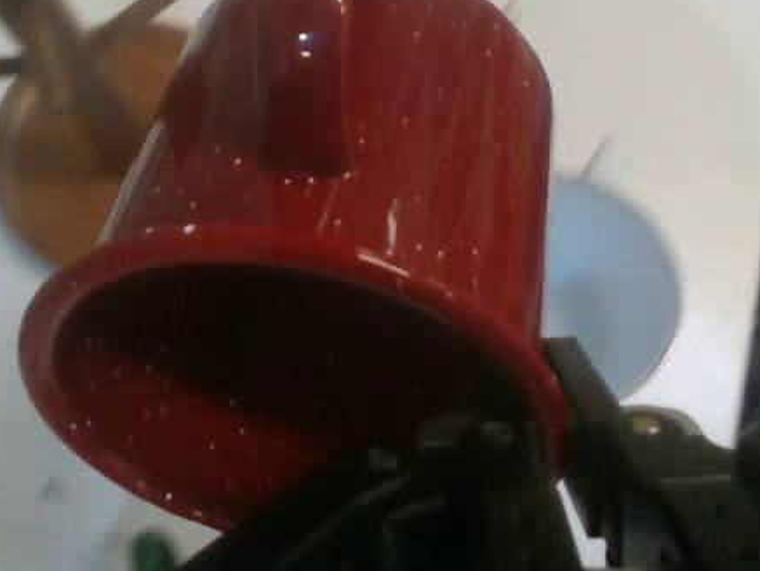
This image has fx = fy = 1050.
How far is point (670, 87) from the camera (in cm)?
55.4
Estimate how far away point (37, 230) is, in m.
0.533
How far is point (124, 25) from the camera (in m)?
0.427
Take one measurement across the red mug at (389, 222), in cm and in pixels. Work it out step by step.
Actual size ~ 10.9 cm
Opposite edges: (208, 525), (509, 23)
Size in the image = sqrt((509 - 208)**2 + (525 - 23)**2) = 585 px
